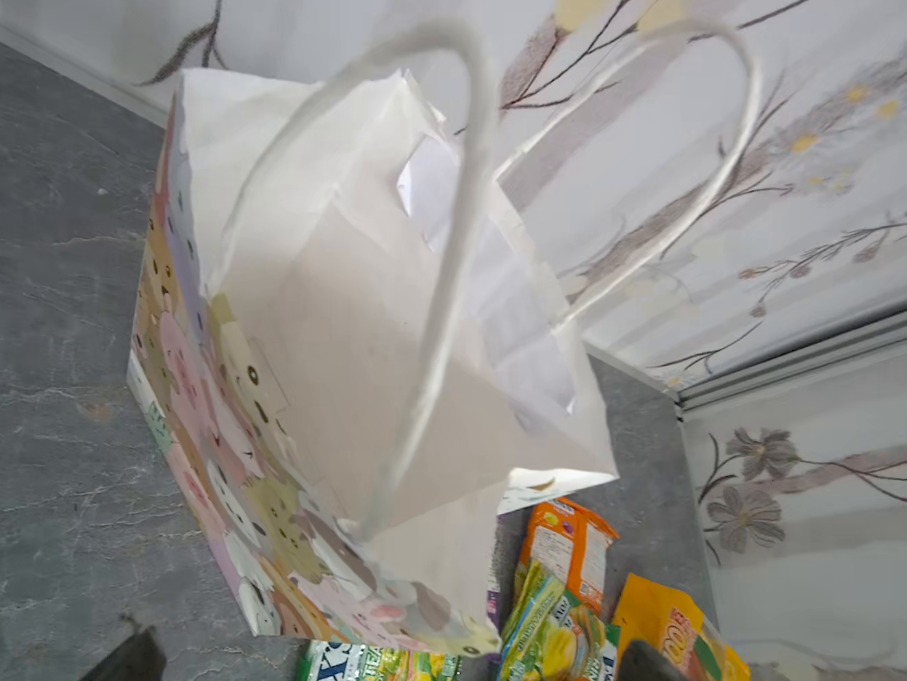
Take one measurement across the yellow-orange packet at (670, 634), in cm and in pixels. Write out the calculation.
Physical size ≈ 17.6 cm
Endpoints: (618, 604), (750, 680)
Apparent size = sqrt((750 - 618)^2 + (680 - 604)^2) = 152 px
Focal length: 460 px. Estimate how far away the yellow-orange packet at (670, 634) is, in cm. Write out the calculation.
Depth = focal length * physical size / apparent size = 460 * 17.6 / 152 = 53.3 cm
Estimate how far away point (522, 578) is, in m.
0.473
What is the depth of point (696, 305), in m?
0.681
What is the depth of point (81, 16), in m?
0.402
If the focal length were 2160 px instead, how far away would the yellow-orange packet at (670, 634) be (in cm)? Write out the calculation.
Depth = focal length * physical size / apparent size = 2160 * 17.6 / 152 = 250.1 cm
